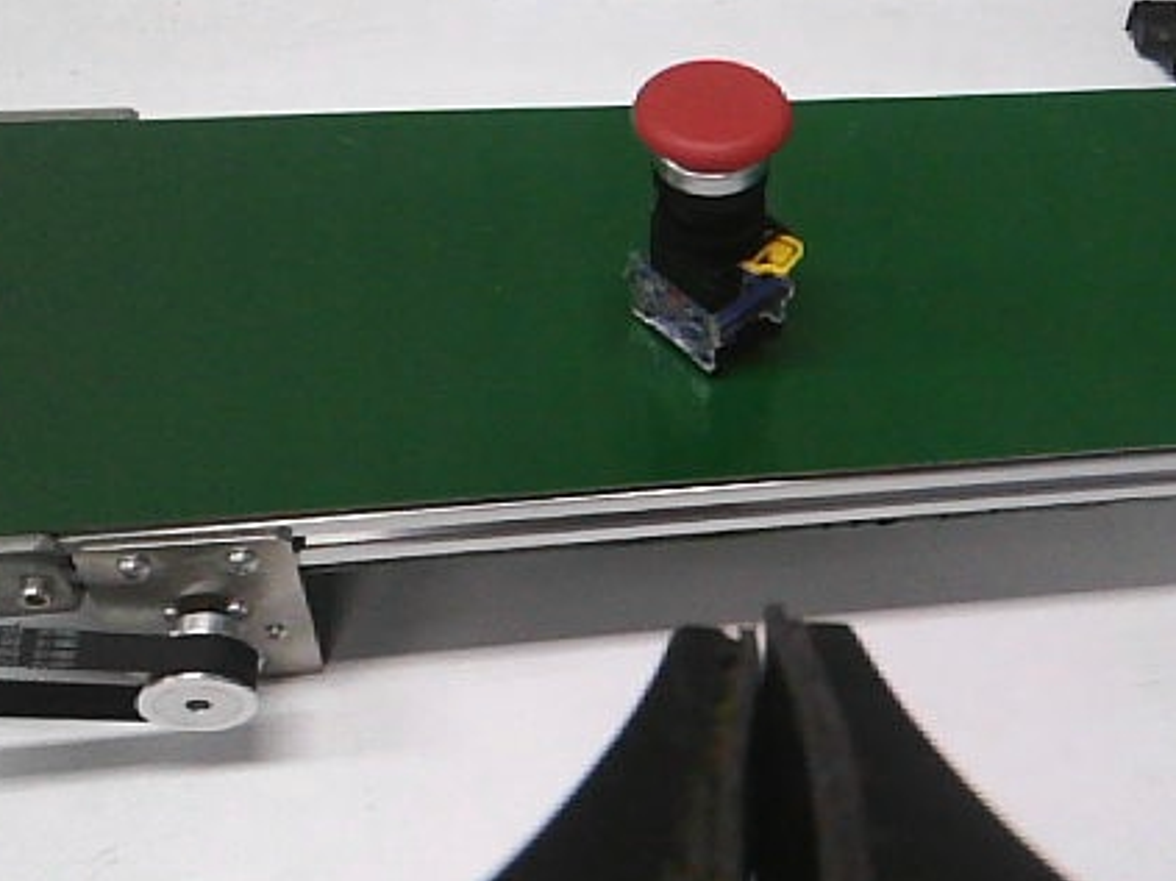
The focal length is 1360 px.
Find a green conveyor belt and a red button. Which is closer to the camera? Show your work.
Green conveyor belt: pixel (143, 323), depth: about 36.3 cm
Red button: pixel (707, 115), depth: about 32.5 cm
Comparison: 32.5 < 36.3
Closer to the camera: red button
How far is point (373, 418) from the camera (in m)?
0.350
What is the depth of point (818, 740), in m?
0.096
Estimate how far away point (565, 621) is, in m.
0.396
